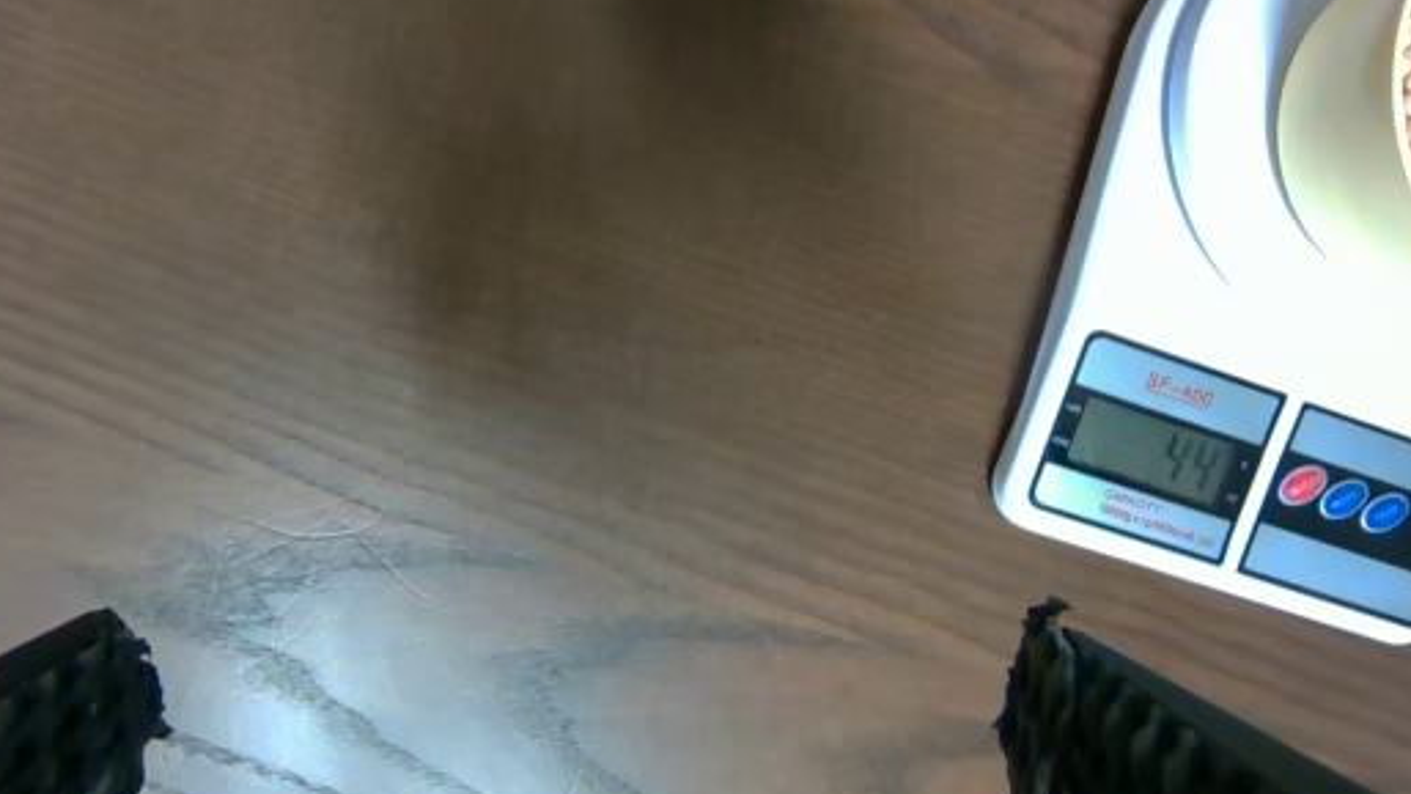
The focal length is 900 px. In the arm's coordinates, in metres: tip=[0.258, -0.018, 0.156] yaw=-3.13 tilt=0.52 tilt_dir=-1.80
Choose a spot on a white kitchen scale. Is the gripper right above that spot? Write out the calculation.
White kitchen scale: at (1233, 440)
Spot straight below the gripper: (507, 505)
Gap right in the image ≈ 0.216 m
Gap up in the image ≈ 0.020 m
Image right, in the arm's axes = (cos(yaw), sin(yaw)) = (cos(-3.13), sin(-3.13)) = (-1.000, -0.012)
Image up, in the arm's axes = (-sin(yaw), cos(yaw)) = (0.012, -1.000)
Move = gap right × image right + gap up × image up = 0.216 × (-1.000, -0.012) + 0.020 × (0.012, -1.000) = (-0.216, -0.023) m
Goal = tip + move = (0.258, -0.018) + (-0.216, -0.023) = (0.042, -0.041) m
Length of the move = √((-0.216)² + (-0.023)²) = 0.217 m
Lined up (within 0.02 m)? 0.217 ≥ 0.02, so no
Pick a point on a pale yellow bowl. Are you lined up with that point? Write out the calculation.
Pale yellow bowl: at (1351, 174)
Spot straight below the gripper: (507, 505)
Gap right in the image ≈ 0.212 m
Gap up in the image ≈ 0.091 m
Image right, in the arm's axes = (cos(yaw), sin(yaw)) = (cos(-3.13), sin(-3.13)) = (-1.000, -0.012)
Image up, in the arm's axes = (-sin(yaw), cos(yaw)) = (0.012, -1.000)
Move = gap right × image right + gap up × image up = 0.212 × (-1.000, -0.012) + 0.091 × (0.012, -1.000) = (-0.211, -0.094) m
Goal = tip + move = (0.258, -0.018) + (-0.211, -0.094) = (0.047, -0.112) m
Length of the move = √((-0.211)² + (-0.094)²) = 0.231 m
Lined up (within 0.02 m)? 0.231 ≥ 0.02, so no
